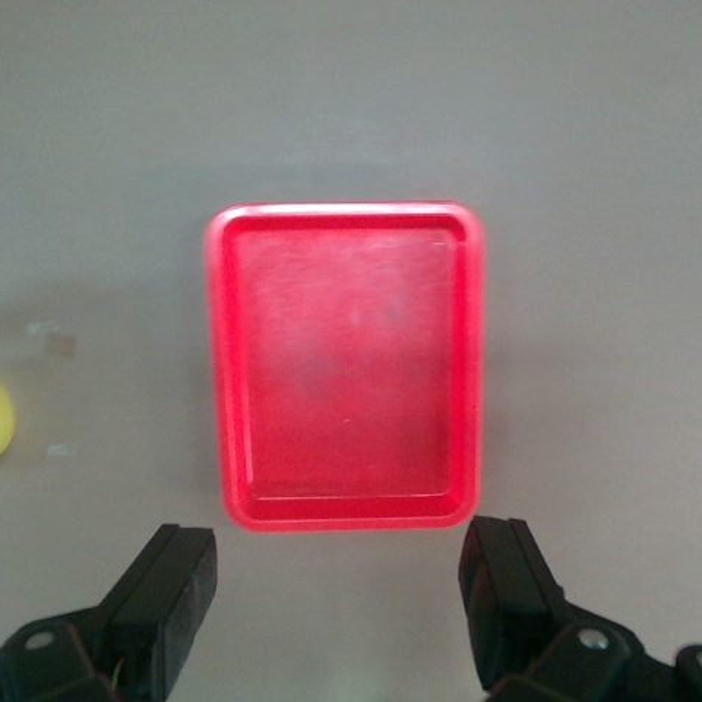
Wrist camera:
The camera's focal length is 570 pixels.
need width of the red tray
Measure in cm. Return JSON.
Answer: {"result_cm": 26.1}
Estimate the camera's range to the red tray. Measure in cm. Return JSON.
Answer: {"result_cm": 57.7}
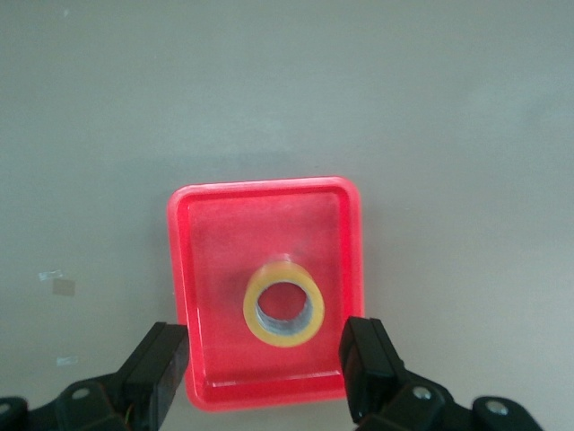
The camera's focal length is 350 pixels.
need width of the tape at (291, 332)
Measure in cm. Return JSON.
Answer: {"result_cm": 11.0}
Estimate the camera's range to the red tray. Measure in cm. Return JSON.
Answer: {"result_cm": 50.3}
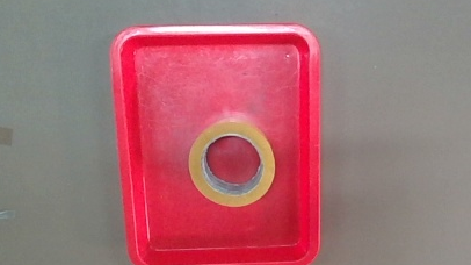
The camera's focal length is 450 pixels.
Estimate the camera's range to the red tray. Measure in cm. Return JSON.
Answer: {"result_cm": 60.6}
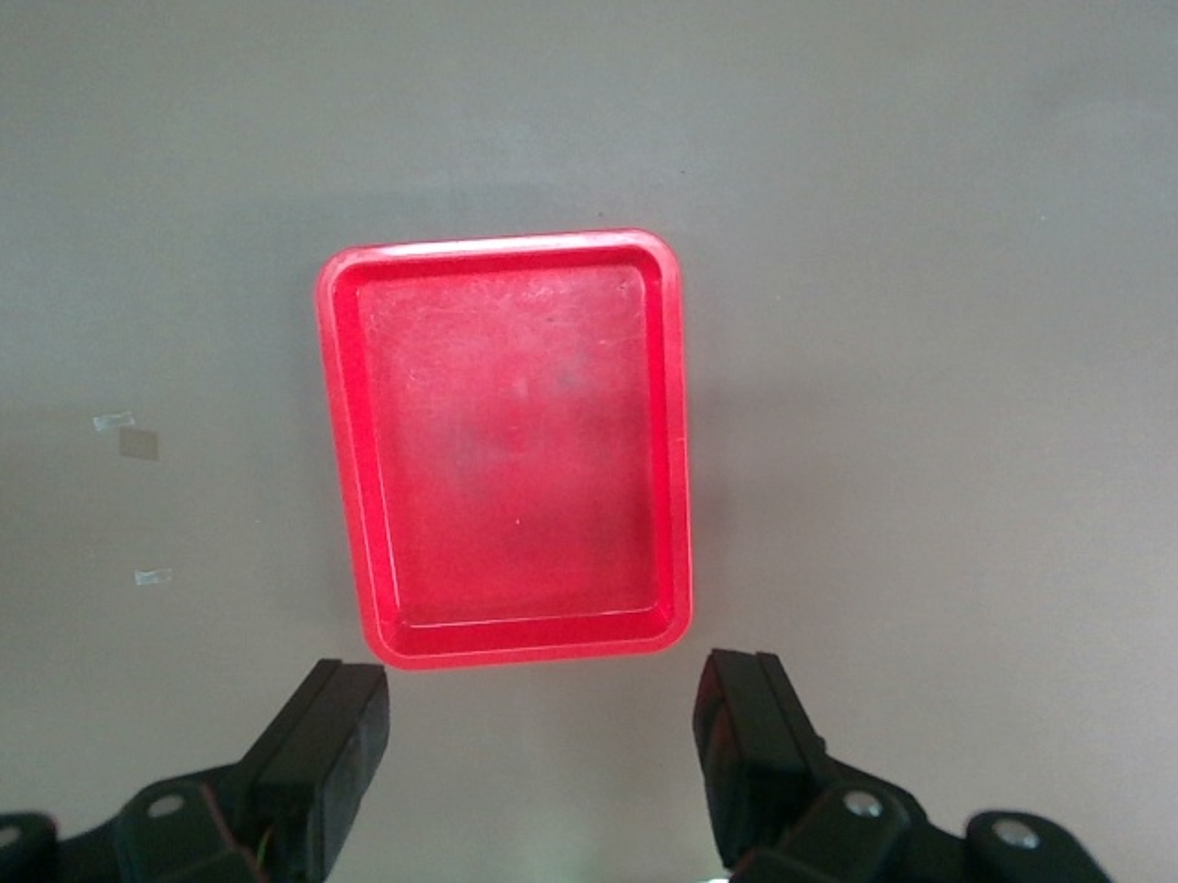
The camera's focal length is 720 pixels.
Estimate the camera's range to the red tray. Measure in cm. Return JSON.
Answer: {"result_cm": 55.3}
